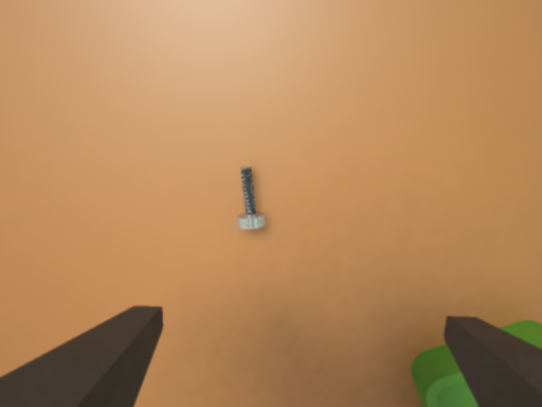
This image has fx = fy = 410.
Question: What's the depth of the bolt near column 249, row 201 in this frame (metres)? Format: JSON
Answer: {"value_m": 0.205}

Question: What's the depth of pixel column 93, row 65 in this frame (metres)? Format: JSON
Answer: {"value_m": 0.201}

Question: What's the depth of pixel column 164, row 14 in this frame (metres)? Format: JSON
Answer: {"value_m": 0.195}

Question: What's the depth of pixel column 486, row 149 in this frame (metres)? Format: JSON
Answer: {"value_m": 0.208}

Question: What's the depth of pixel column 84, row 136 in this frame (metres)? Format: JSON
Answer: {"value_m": 0.209}

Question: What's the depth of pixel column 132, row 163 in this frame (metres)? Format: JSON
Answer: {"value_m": 0.211}

